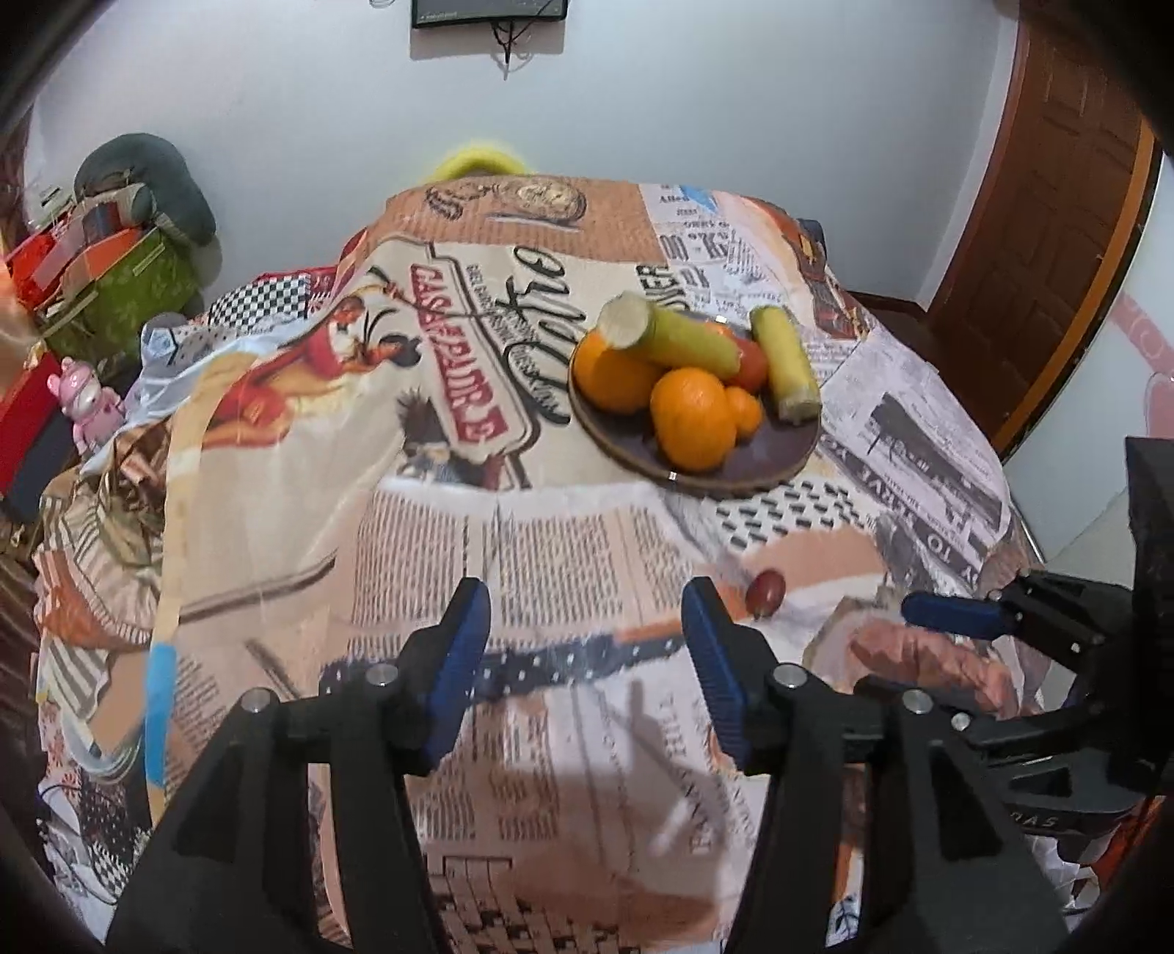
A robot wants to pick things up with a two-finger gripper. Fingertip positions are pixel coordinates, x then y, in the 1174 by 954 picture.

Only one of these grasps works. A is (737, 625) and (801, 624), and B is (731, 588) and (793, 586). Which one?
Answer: B

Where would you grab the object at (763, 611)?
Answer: [[711, 581], [814, 598]]

